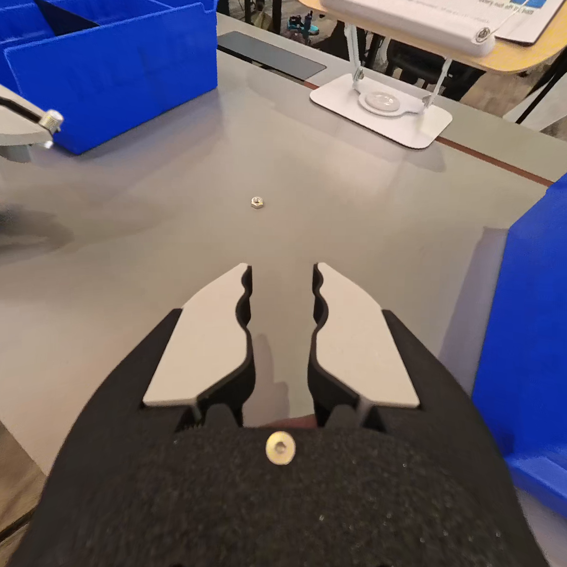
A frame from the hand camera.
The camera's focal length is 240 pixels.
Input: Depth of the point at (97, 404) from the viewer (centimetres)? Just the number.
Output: 6
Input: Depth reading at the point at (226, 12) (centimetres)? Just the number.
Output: 213
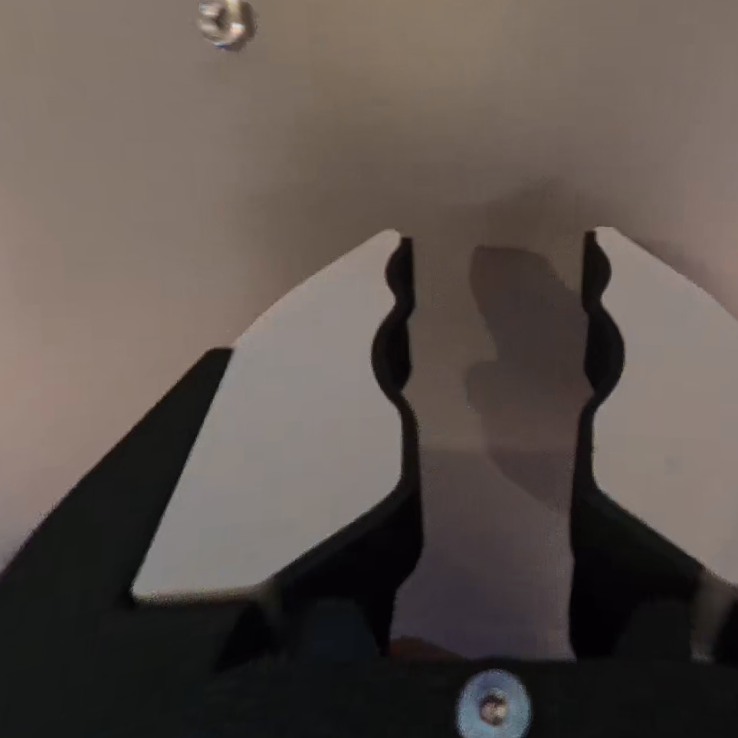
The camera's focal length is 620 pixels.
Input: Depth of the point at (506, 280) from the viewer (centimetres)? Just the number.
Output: 17
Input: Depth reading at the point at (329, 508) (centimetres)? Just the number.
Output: 7
